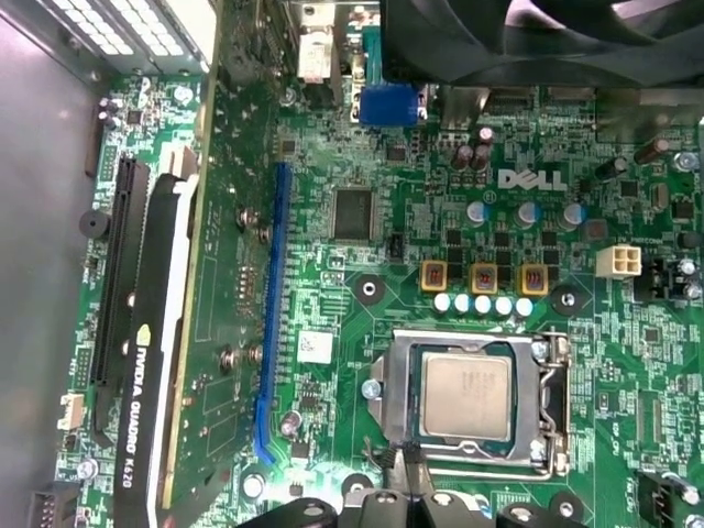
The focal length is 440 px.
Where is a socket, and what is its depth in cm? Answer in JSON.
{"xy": [465, 405], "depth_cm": 15.7}
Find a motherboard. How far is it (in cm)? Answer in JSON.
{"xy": [330, 166], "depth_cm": 17.7}
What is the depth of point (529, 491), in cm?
15.7
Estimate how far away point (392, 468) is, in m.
0.14
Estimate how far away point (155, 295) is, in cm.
10.3
